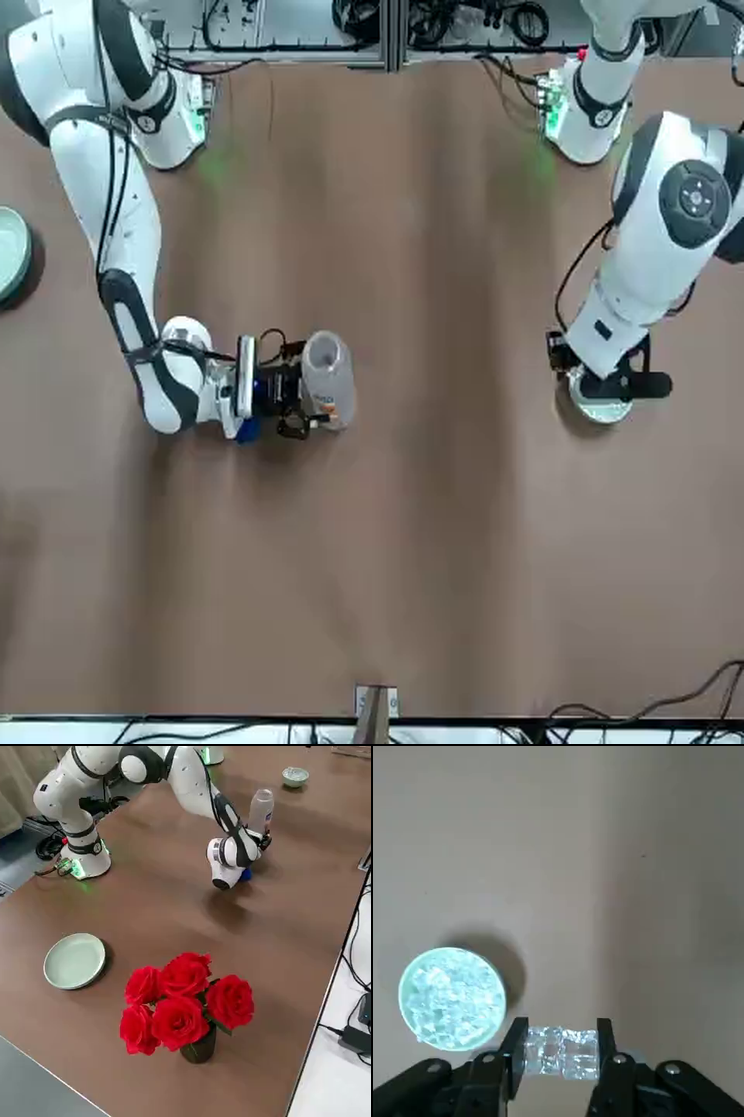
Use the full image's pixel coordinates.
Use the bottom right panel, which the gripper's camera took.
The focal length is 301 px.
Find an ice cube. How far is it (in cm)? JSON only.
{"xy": [563, 1053], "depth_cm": 13.7}
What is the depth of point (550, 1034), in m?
0.14
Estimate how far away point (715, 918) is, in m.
0.41
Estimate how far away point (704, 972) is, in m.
0.42
